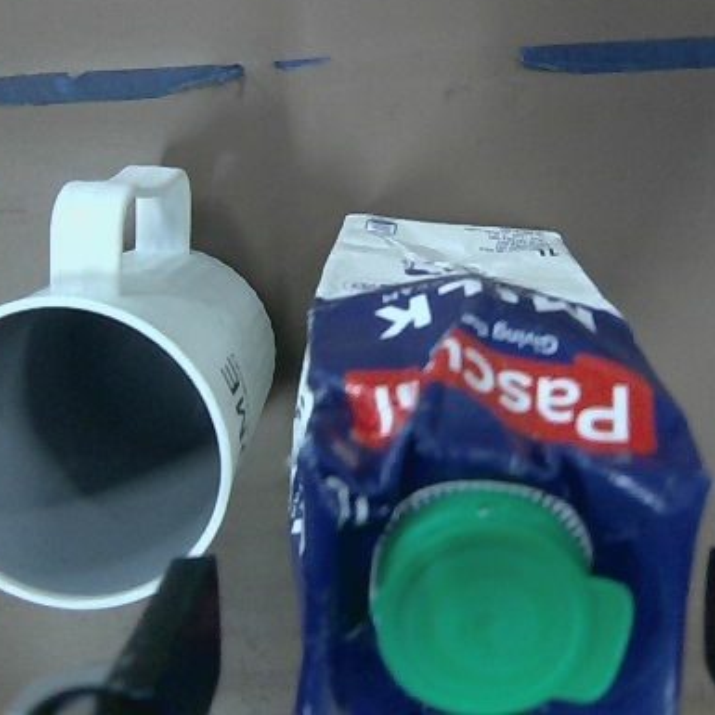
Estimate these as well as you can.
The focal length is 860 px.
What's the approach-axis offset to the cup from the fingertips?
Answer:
Estimated 132 mm.
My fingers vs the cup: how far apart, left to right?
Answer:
Something like 118 mm left.
